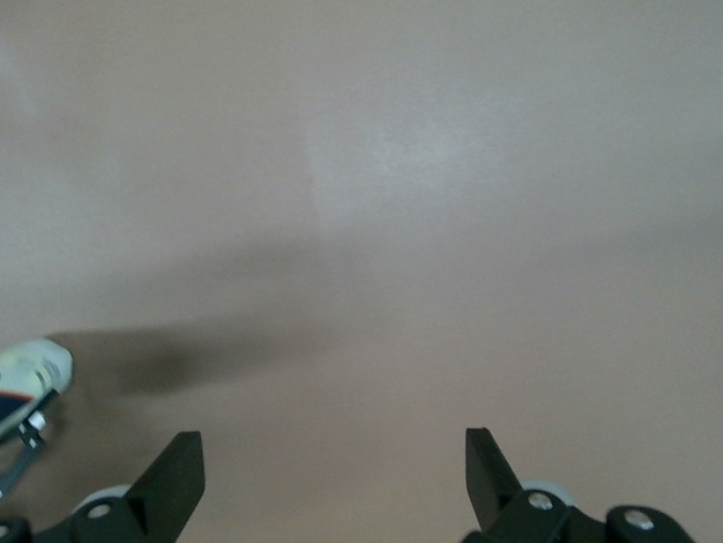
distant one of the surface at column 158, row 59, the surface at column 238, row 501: The surface at column 238, row 501.
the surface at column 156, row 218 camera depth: 50 cm.
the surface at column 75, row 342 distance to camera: 52 cm.
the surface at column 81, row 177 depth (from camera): 49 cm.
